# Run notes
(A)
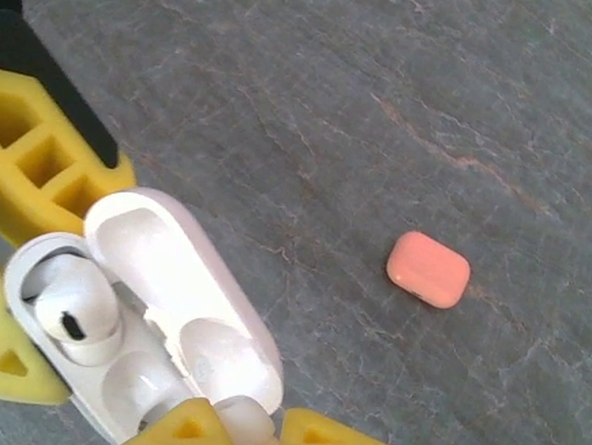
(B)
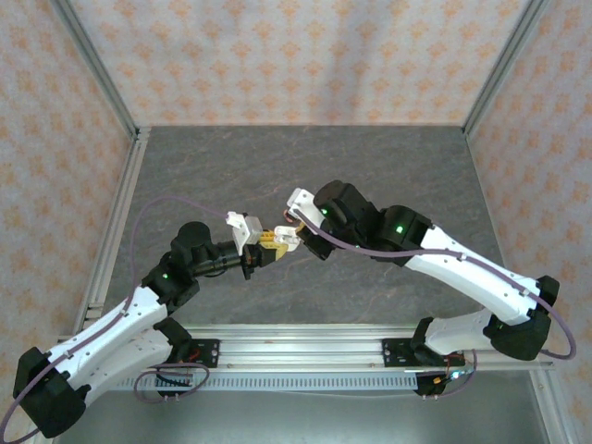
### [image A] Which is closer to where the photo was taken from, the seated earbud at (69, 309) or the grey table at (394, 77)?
the seated earbud

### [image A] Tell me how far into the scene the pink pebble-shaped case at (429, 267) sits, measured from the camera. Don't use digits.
three hundred ninety-eight millimetres

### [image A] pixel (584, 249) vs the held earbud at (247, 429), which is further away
pixel (584, 249)

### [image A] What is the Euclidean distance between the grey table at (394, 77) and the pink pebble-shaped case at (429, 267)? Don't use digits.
one hundred eighty-three millimetres

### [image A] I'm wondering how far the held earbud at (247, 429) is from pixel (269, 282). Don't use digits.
three hundred eight millimetres

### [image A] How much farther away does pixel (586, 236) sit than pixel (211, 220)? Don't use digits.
sixty millimetres

